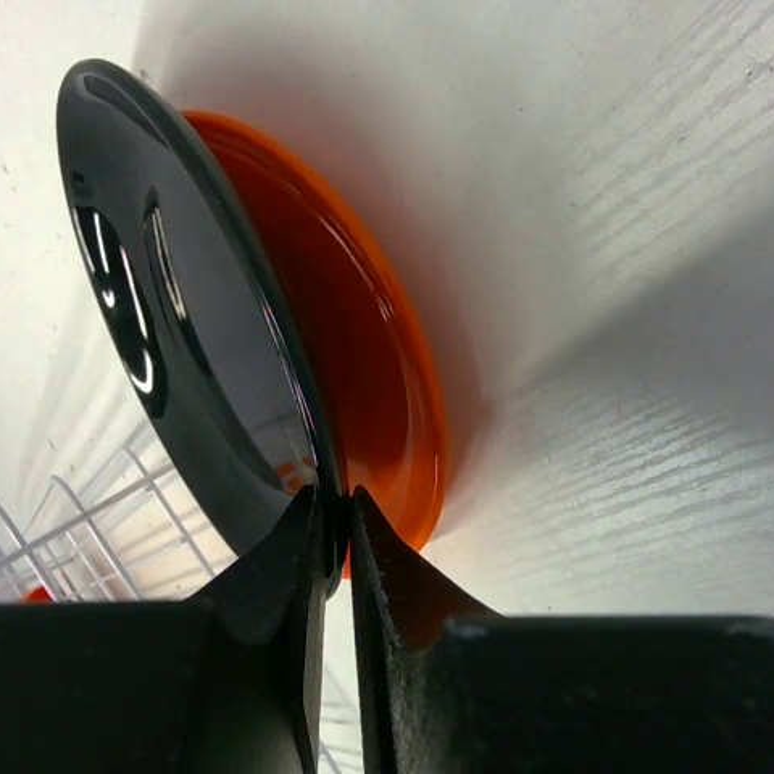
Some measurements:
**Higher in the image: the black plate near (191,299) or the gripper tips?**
the black plate near (191,299)

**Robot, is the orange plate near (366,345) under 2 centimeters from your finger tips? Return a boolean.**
false

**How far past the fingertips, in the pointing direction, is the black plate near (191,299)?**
4.4 centimeters

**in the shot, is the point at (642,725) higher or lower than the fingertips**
lower

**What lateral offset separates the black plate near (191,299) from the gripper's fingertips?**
left by 3.8 centimeters

